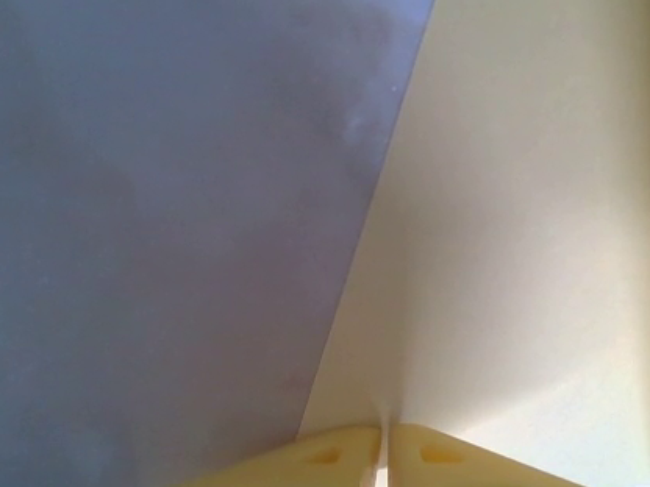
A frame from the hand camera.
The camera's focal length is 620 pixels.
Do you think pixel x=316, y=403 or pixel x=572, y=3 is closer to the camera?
pixel x=572, y=3
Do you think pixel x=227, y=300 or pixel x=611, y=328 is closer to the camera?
pixel x=227, y=300
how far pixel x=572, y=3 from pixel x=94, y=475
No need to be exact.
approx. 0.08m
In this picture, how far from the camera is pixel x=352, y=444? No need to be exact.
approx. 0.08m
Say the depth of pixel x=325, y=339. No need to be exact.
approx. 0.08m
